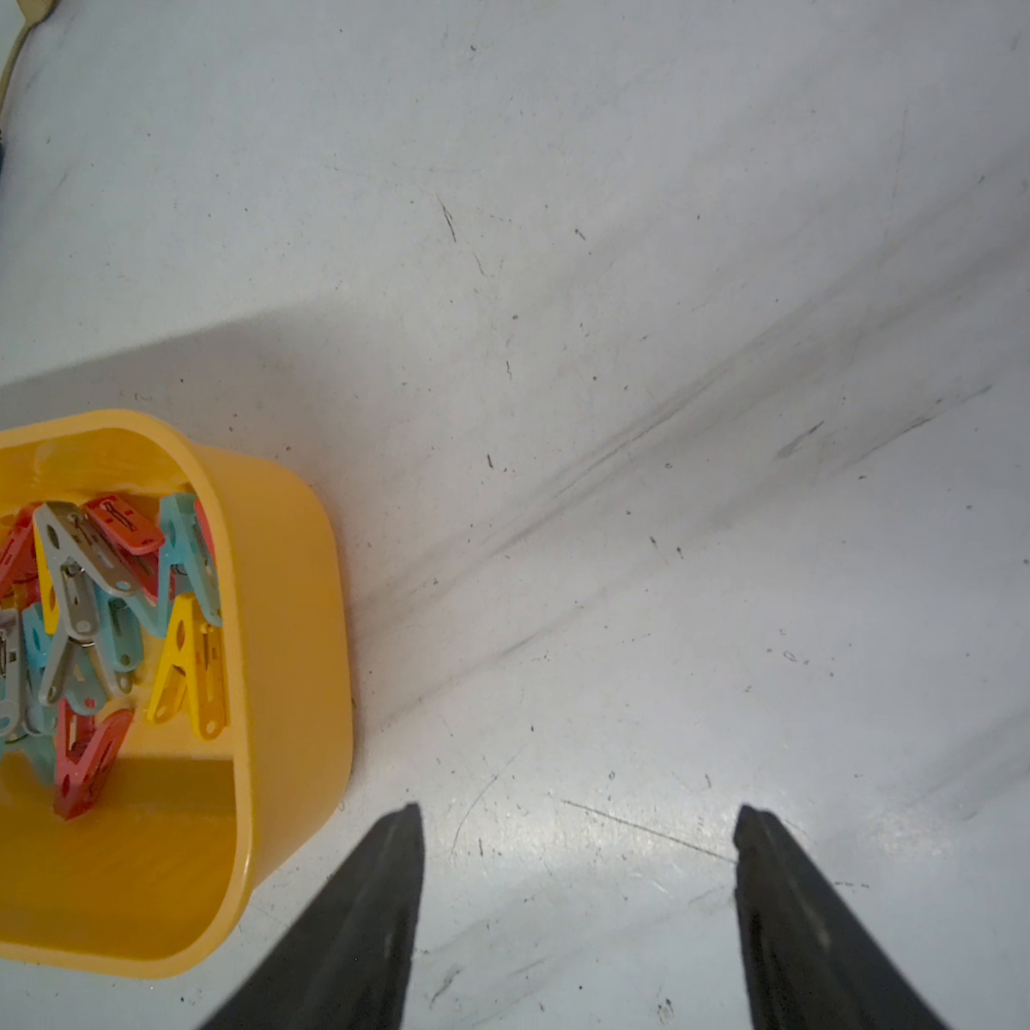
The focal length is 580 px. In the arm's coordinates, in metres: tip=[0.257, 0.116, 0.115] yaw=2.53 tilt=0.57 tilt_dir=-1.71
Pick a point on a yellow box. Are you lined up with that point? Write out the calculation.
Yellow box: pixel (115, 892)
Spot straight below the gripper: (672, 690)
Offset right in the picture ≈ -0.205 m
Offset up in the picture ≈ -0.078 m
Picture right, in the arm's axes = (cos(yaw), sin(yaw)) = (cos(2.53), sin(2.53)) = (-0.819, 0.574)
Picture up, in the arm's axes = (-sin(yaw), cos(yaw)) = (-0.574, -0.819)
Move = offset right * picture right + offset up * picture up = -0.205 * (-0.819, 0.574) + (-0.078) * (-0.574, -0.819) = (0.213, -0.054) m
Goal = tip + move = (0.257, 0.116) + (0.213, -0.054) = (0.470, 0.062) m
Distance to move = sqrt(0.213^2 + (-0.054)^2) = 0.220 m
Lined up (within 0.02 m)? 0.220 >= 0.02, so no
